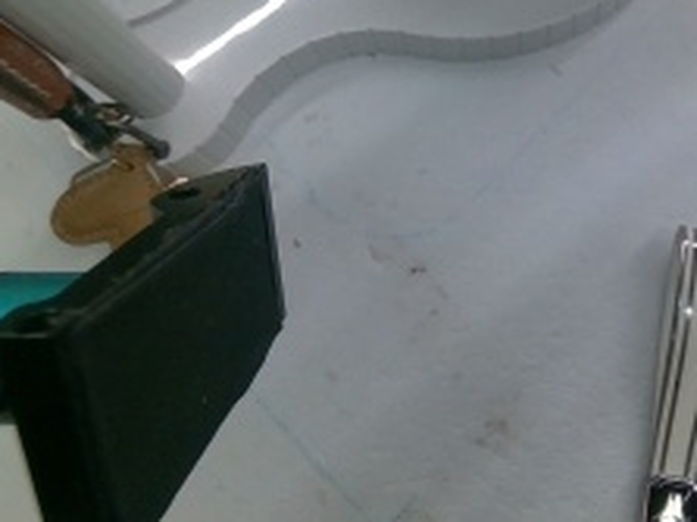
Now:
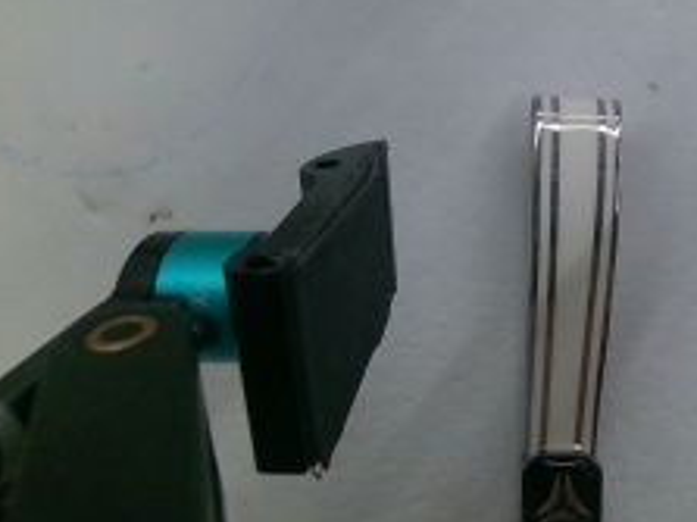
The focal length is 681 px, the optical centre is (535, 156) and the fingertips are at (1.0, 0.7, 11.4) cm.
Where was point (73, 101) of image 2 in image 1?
[375, 187]
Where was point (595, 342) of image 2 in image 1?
out of view
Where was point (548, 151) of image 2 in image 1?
[690, 260]
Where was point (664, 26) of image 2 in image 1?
out of view
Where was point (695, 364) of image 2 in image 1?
out of view
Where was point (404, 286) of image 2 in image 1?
[574, 342]
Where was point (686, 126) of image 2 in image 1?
out of view
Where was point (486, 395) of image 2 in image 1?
[621, 430]
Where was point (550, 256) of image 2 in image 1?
[684, 331]
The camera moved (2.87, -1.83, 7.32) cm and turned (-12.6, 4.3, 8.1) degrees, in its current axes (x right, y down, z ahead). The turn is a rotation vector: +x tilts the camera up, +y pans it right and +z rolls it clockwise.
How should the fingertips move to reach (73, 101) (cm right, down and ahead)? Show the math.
Same point in image 1: (375, 187)
Lens distortion: small
Corrected for the turn = (375, 187) rotated by (12.6, -4.3, -8.1) degrees = (313, 62)
Disparity in x = 313 − 73 = 240 px
Pixels from centre = 313 − 535 = -222 px
Depth = (focal length × move right − pixels from centre × move ahead) / disparity = (681 × 2.87 − (-222) × 7.32) / 240 = (1954.47 − (-1625.04)) / 240 = 3579.51 / 240 = 14.9 cm
Right of the camera = (x − centre x) × depth / focal length = (73 − 535) × 14.9 / 681 = -10.1 cm
Down from the camera = (y − centre y) × depth / focal length = (101 − 156) × 14.9 / 681 = -1.2 cm
From the fingertips = (right, down, depth) − fingertips = (-10.1, -1.2, 14.9) − (1.0, 0.7, 11.4) = (-11.1, -1.9, 3.5) cm
Between the fingers? no
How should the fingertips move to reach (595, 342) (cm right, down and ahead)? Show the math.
Same point in image 1: out of view, so can't triangulate
Depth by eye ≈ 13.5 cm
Right of the camera = (x − centre x) × depth / focal length = (595 − 535) × 13.5 / 681 = 1.2 cm
Down from the camera = (y − centre y) × depth / focal length = (342 − 156) × 13.5 / 681 = 3.7 cm
From the fingertips = (right, down, depth) − fingertips = (1.2, 3.7, 13.5) − (1.0, 0.7, 11.4) = (0.2, 3.0, 2.1) cm
Between the fingers? no
